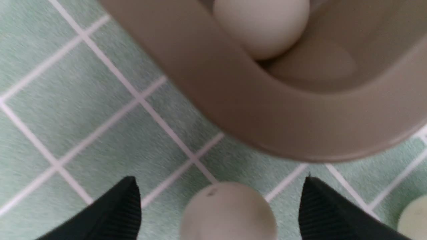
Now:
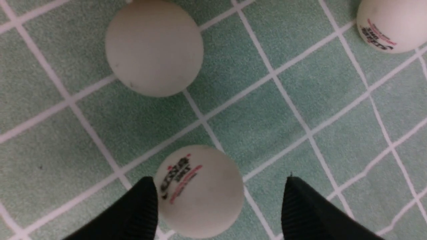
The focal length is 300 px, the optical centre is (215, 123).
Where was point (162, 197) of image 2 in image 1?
moved
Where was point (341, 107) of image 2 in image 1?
out of view
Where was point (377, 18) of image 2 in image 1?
out of view
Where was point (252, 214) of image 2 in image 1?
out of view
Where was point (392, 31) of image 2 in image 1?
out of view
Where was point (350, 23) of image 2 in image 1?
out of view
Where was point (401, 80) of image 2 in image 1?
out of view
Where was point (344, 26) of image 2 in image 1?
out of view
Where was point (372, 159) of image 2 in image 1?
out of view
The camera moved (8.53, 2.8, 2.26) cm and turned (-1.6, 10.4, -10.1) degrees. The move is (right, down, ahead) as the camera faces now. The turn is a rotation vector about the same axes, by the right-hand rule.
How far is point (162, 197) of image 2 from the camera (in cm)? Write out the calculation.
Same point in image 1: it moved, so can't triangulate
Depth by eye ≈ 11.8 cm
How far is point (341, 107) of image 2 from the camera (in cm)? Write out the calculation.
Same point in image 1: out of view, so can't triangulate
Depth by eye ≈ 18.0 cm
